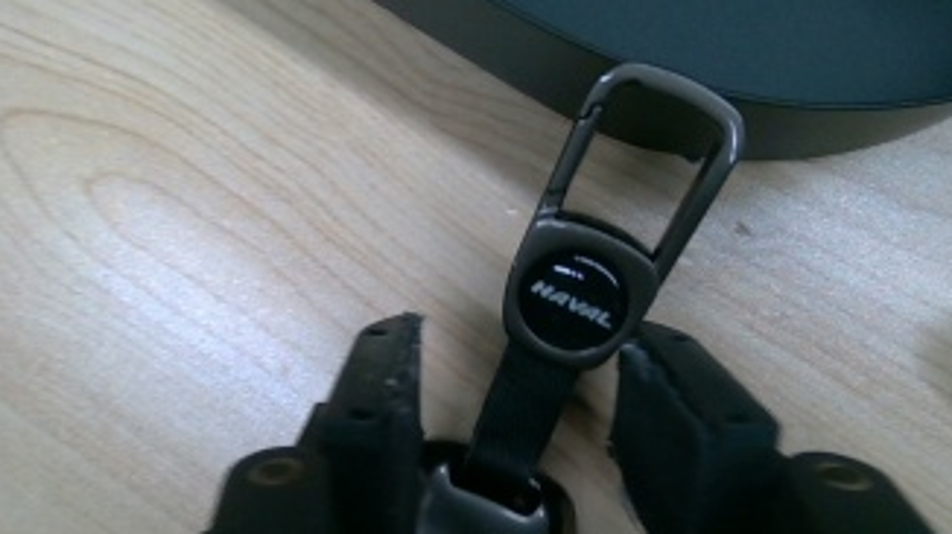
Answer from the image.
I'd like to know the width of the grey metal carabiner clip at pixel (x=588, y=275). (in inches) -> about 0.8 in
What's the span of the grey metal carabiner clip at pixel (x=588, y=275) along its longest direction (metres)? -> about 0.041 m
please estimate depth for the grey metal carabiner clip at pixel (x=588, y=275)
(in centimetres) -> about 8.9 cm
